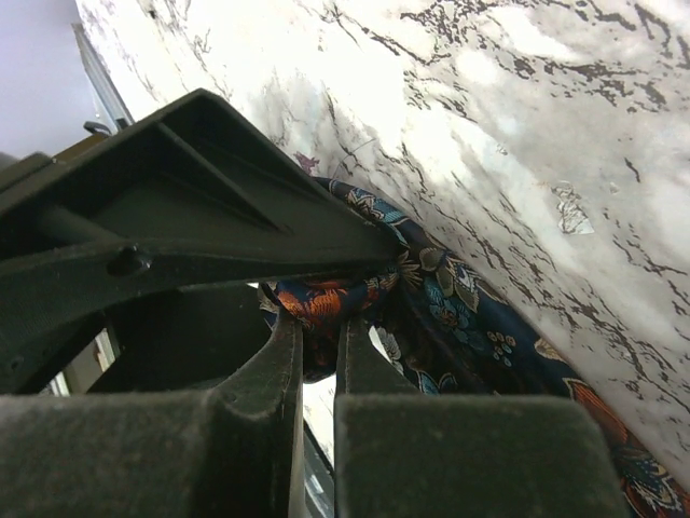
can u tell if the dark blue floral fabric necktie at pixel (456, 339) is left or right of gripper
Right
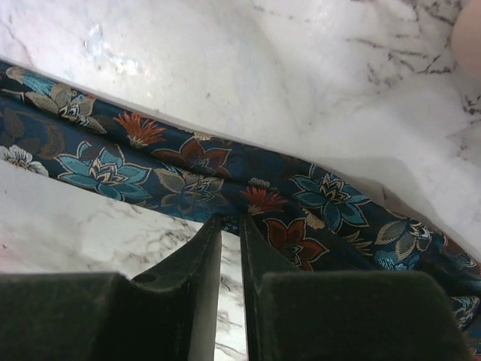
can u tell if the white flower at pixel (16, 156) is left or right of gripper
Left
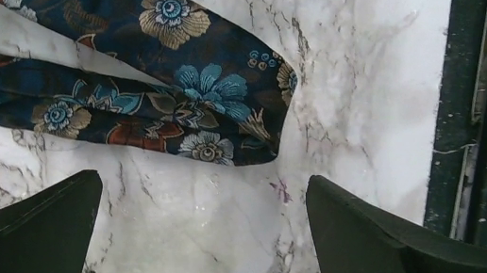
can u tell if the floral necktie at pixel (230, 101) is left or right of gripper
Right
